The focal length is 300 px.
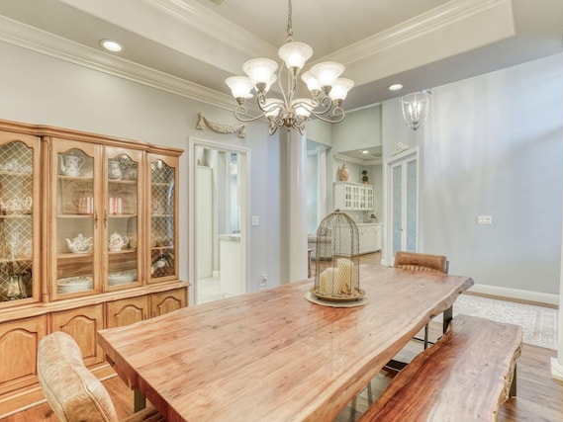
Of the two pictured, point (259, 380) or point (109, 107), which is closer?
point (259, 380)

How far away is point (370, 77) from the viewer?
3.01 meters

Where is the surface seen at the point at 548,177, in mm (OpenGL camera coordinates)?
(3592, 454, -4274)

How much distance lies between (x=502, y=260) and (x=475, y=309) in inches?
45.0

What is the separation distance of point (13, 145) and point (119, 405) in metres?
1.85

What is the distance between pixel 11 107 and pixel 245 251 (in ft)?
8.18

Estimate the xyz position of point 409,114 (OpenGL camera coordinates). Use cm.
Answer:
(187, 143, -457)

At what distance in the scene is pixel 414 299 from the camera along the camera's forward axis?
184 cm

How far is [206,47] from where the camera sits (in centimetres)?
262

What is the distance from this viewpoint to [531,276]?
173 inches

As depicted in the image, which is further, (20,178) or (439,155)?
(439,155)

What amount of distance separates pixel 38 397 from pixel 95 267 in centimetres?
88

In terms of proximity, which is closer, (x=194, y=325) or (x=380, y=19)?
(x=194, y=325)

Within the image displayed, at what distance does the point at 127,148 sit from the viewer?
7.97 feet

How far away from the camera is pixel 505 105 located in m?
4.60

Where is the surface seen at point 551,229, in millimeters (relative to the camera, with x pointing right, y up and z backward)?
(3629, -254, -4272)

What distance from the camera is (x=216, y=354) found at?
1.11 m

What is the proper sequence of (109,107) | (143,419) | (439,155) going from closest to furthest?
(143,419)
(109,107)
(439,155)

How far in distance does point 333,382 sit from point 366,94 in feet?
10.1

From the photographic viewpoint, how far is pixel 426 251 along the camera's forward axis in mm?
5334

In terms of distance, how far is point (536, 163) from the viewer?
436 centimetres

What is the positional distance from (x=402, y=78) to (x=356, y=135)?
481cm

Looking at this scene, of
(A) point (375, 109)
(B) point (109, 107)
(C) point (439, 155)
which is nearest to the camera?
(B) point (109, 107)
